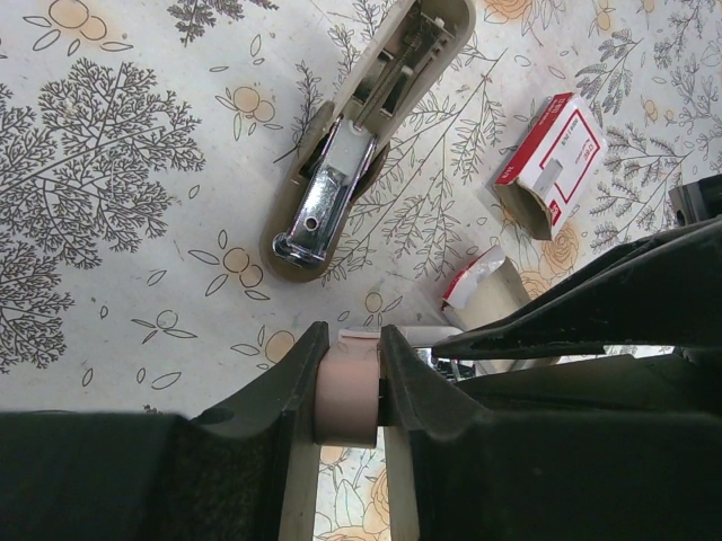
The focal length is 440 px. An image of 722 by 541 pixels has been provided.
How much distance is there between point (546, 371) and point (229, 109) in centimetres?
14.6

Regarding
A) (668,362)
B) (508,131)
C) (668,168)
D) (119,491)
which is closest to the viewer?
(119,491)

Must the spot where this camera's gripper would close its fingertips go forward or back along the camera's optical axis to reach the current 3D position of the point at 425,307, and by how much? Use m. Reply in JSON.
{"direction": "forward", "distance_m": 0.046}

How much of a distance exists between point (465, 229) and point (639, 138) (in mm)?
147

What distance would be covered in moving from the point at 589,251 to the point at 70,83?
24.8 centimetres

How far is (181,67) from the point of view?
155 mm

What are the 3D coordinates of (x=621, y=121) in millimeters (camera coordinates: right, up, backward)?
(153, 92, -257)

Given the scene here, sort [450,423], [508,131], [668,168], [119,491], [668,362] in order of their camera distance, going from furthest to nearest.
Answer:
1. [668,168]
2. [508,131]
3. [668,362]
4. [450,423]
5. [119,491]

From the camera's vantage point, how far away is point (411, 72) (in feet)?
0.473

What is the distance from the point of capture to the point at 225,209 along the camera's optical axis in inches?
6.30

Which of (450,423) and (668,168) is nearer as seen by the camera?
(450,423)

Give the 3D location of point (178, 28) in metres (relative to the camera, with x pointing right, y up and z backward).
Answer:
(-0.066, 0.088, -0.155)

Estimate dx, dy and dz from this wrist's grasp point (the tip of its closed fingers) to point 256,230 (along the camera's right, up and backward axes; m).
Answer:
(-0.036, 0.036, -0.016)

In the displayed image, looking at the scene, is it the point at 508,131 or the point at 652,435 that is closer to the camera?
the point at 652,435

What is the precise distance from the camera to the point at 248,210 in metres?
0.163

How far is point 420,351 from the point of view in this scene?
0.573 feet

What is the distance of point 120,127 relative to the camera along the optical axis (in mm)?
146

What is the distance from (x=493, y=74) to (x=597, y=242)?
10.9 centimetres

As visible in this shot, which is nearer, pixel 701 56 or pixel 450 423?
pixel 450 423

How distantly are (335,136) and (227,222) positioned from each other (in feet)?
0.164

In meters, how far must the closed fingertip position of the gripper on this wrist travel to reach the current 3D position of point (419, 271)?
0.057

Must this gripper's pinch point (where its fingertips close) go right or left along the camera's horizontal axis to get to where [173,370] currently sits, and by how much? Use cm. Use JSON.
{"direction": "left", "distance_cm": 6.2}

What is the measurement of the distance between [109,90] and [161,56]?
0.022m

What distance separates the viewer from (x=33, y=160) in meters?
0.136

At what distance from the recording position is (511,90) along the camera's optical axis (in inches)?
8.70

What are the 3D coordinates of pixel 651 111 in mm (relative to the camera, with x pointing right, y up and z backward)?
(179, 103, -270)

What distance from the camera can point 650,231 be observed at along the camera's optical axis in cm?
26.6
